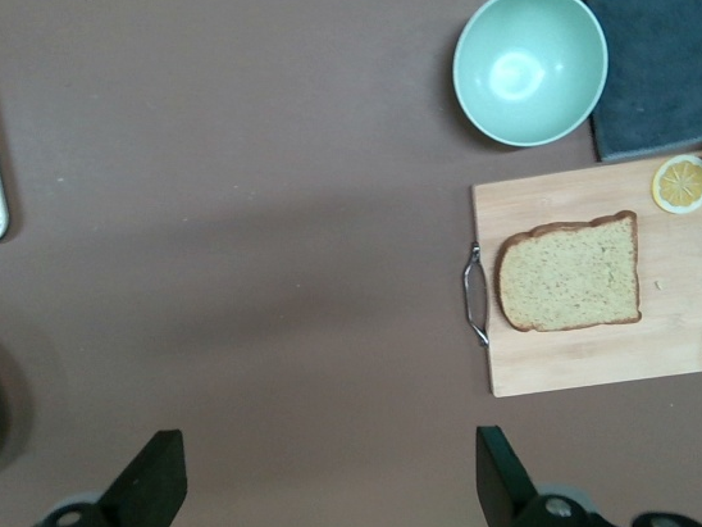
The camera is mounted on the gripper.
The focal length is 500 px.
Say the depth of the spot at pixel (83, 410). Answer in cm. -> The spot at pixel (83, 410) sits about 58.1 cm away.
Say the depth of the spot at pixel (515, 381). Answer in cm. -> The spot at pixel (515, 381) sits about 53.8 cm away.
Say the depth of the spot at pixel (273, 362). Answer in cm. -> The spot at pixel (273, 362) sits about 55.4 cm away.
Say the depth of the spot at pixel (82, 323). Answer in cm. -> The spot at pixel (82, 323) sits about 55.4 cm away.
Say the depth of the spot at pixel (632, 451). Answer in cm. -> The spot at pixel (632, 451) sits about 56.0 cm away.
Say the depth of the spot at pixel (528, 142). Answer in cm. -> The spot at pixel (528, 142) sits about 43.9 cm away.
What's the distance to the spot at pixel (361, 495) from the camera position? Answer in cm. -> 59.0 cm from the camera.
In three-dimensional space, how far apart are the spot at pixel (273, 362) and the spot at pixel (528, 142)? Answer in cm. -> ~34.8 cm
